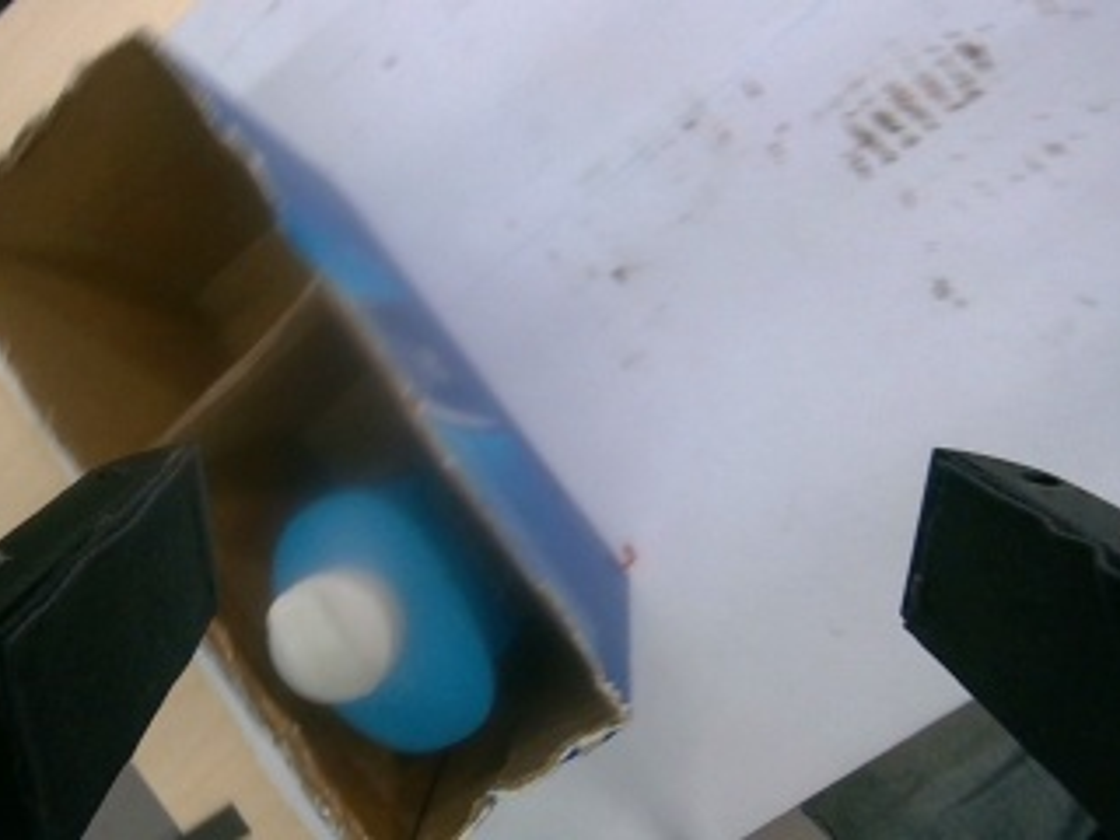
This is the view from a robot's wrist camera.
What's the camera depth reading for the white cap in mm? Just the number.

185

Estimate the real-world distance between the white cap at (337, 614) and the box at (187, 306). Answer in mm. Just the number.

254

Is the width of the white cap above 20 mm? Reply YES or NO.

YES

